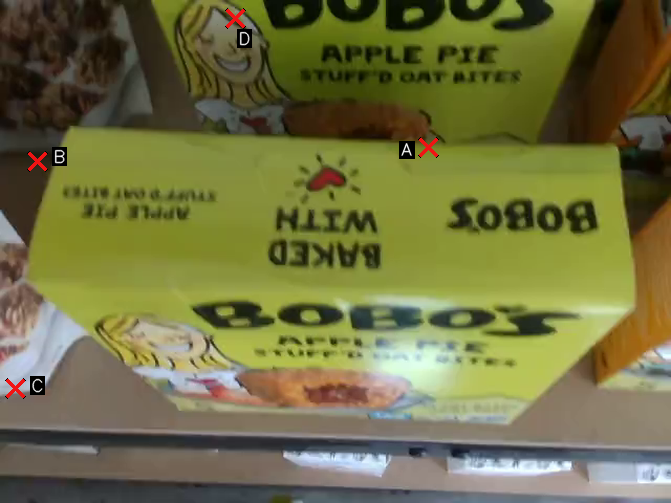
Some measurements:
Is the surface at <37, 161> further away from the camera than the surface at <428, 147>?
Yes

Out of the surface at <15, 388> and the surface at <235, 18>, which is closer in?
The surface at <235, 18>

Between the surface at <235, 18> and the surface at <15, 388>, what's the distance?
195 millimeters

